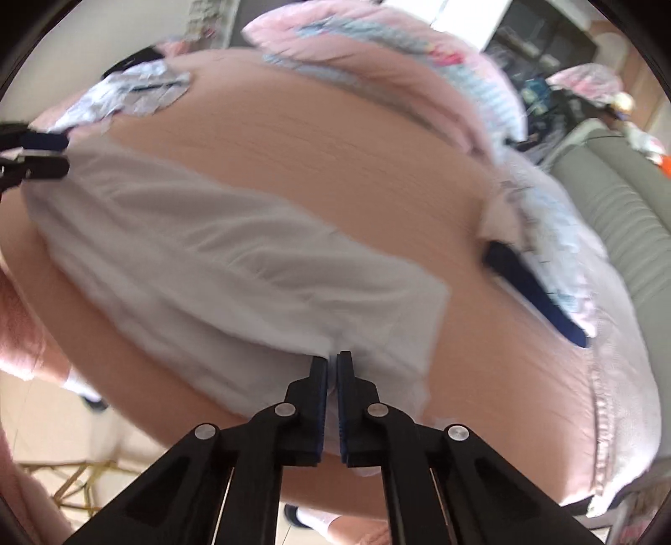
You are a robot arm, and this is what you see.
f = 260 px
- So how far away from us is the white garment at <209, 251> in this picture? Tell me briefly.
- The white garment at <209, 251> appears at a camera distance of 5.9in.
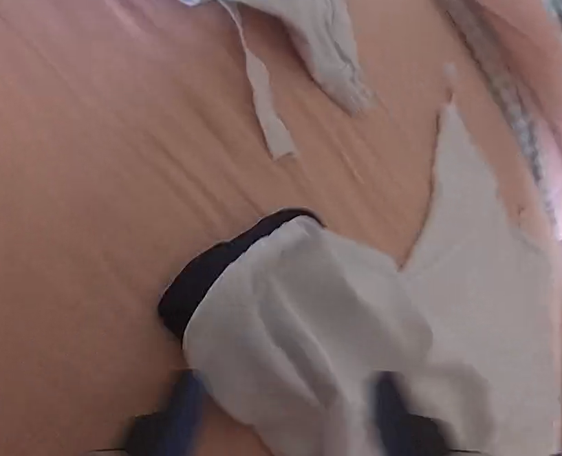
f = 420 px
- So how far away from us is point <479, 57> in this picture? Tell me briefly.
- Point <479, 57> appears at a camera distance of 27.8in.
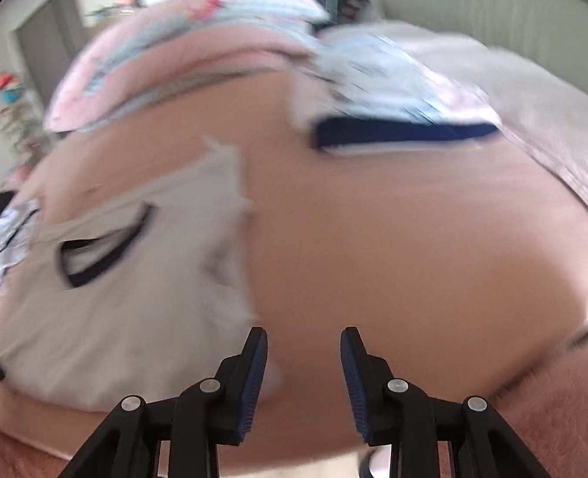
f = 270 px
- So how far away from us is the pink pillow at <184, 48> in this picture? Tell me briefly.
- The pink pillow at <184, 48> appears at a camera distance of 21.7in.
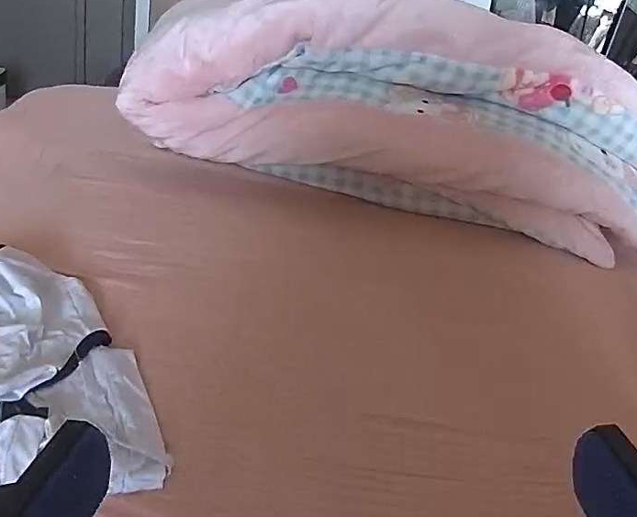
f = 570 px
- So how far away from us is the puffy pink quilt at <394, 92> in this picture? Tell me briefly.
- The puffy pink quilt at <394, 92> appears at a camera distance of 31.8in.
